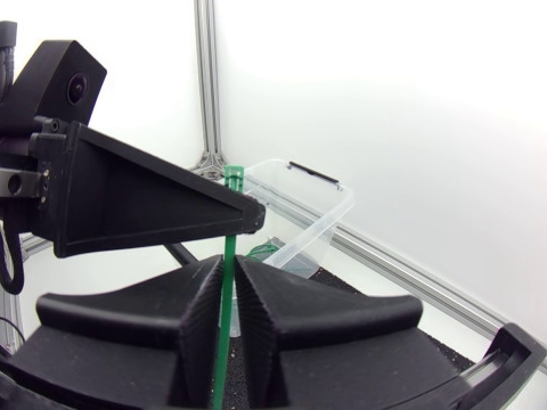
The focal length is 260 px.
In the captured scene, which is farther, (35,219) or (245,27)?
(245,27)

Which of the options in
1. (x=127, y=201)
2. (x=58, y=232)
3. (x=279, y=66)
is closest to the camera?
(x=58, y=232)

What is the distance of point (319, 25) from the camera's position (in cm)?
42.6

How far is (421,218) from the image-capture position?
0.456 m

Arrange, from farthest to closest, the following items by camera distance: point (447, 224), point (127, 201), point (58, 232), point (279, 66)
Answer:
point (279, 66)
point (447, 224)
point (127, 201)
point (58, 232)

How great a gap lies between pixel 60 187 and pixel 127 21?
0.653m

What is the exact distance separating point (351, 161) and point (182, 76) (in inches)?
20.28

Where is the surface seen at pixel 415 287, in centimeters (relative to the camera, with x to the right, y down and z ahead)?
(29.9, 17.1, 46.2)

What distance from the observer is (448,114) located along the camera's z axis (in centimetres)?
34.4

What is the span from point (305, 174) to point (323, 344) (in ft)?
1.455

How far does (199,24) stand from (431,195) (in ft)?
2.339

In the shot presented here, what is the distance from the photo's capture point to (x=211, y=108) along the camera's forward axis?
72.5 cm

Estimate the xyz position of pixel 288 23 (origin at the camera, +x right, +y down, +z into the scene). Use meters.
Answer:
(0.049, -0.393, 0.466)

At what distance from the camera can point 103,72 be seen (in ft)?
0.359

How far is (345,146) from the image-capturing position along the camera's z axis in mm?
518

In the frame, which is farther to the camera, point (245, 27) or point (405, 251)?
point (245, 27)

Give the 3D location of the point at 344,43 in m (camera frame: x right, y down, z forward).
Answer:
(0.148, -0.301, 0.414)

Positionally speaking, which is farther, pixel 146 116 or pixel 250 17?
pixel 146 116

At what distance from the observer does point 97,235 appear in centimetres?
8.6

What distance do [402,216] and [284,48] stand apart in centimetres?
44.1

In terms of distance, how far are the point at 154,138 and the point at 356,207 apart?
1.856 feet

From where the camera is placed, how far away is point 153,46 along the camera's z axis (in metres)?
0.534

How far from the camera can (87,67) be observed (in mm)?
94
